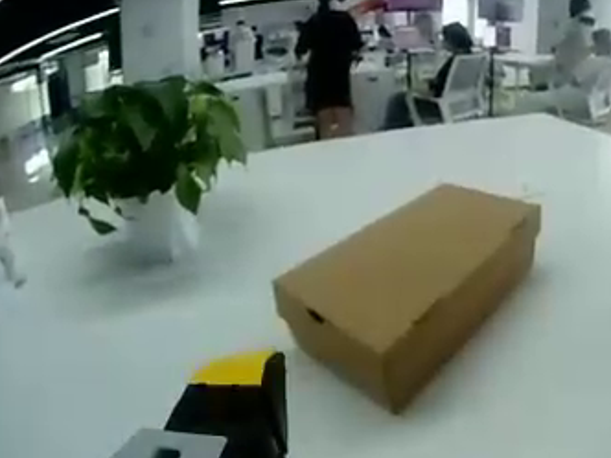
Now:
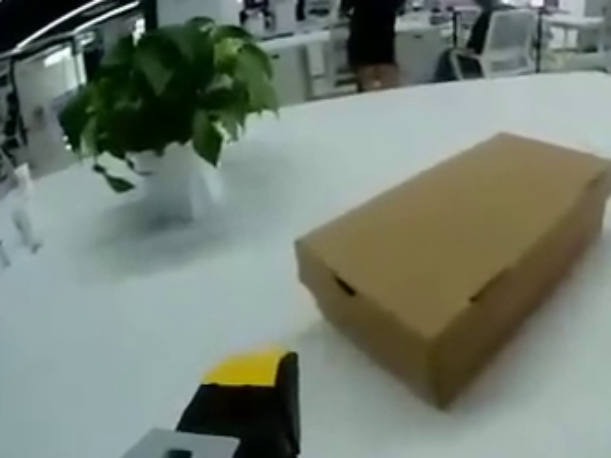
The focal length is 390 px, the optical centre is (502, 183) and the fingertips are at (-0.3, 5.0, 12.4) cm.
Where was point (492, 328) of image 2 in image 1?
[437, 347]
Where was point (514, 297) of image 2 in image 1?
[455, 321]
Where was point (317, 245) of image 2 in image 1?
[291, 284]
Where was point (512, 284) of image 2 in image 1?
[450, 311]
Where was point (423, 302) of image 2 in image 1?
[377, 325]
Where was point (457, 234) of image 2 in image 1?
[404, 273]
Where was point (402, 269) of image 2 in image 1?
[360, 301]
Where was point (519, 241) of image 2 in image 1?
[455, 276]
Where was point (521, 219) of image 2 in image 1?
[457, 257]
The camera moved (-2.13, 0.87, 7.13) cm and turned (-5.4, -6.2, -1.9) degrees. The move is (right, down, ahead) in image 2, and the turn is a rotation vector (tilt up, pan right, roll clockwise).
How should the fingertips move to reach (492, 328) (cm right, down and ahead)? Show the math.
Same point in image 1: (437, 347)
Lens distortion: too large to triangulate
Estimated depth ≈ 27.4 cm
Right of the camera ≈ -0.8 cm
Down from the camera ≈ 10.8 cm
Offset = (right, down, depth) − fingertips = (-0.8, 10.8, 27.4) − (-0.3, 5.0, 12.4) = (-0.5, 5.8, 15.0) cm
If I closed now, would that point be between the fingertips? no
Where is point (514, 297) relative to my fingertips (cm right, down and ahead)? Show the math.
Same point in image 1: (455, 321)
Lens distortion: too large to triangulate
Estimated depth ≈ 28.9 cm
Right of the camera ≈ 0.9 cm
Down from the camera ≈ 8.7 cm
Offset = (right, down, depth) − fingertips = (0.9, 8.7, 28.9) − (-0.3, 5.0, 12.4) = (1.2, 3.7, 16.5) cm
If I closed now, would that point be between the fingertips? no
